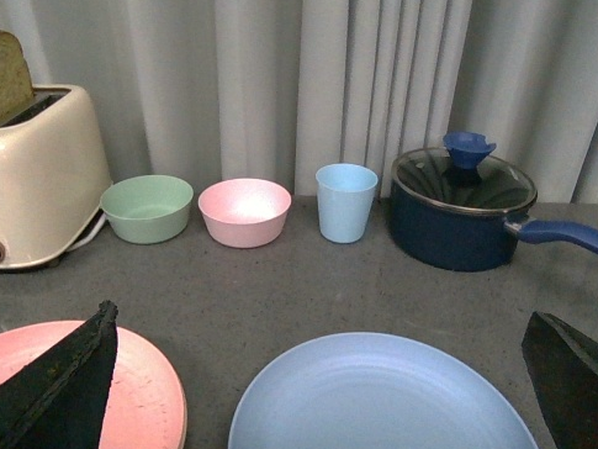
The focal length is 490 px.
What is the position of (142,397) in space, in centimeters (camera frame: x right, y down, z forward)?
(-12.8, 14.1, 39.6)

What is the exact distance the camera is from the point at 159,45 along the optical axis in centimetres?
61.4

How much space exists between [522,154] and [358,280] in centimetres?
35.1

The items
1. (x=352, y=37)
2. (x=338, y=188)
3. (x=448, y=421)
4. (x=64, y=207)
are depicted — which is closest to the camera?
(x=448, y=421)

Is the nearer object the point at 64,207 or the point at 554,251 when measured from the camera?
the point at 64,207

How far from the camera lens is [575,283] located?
0.58 meters

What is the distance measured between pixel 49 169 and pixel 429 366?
441mm

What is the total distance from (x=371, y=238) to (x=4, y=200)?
42.7 cm

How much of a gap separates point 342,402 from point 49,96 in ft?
1.64

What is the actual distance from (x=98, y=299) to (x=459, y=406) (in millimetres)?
372

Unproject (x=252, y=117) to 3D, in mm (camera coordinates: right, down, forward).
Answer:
(-64, -145, 662)

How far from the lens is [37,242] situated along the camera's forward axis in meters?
0.53

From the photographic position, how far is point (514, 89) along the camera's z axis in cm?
64.7

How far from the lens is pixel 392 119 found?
669 mm

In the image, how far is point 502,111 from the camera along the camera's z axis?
26.26 inches

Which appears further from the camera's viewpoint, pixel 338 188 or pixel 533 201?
pixel 338 188

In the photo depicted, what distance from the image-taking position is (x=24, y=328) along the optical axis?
1.392 ft

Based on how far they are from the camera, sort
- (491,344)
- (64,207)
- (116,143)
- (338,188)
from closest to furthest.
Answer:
(491,344)
(64,207)
(338,188)
(116,143)

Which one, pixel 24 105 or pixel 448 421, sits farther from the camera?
pixel 24 105

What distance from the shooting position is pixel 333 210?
1.984ft

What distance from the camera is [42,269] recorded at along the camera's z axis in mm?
559

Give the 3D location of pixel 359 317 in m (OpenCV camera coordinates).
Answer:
(0.062, 0.096, 0.514)

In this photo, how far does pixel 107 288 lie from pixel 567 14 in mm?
652
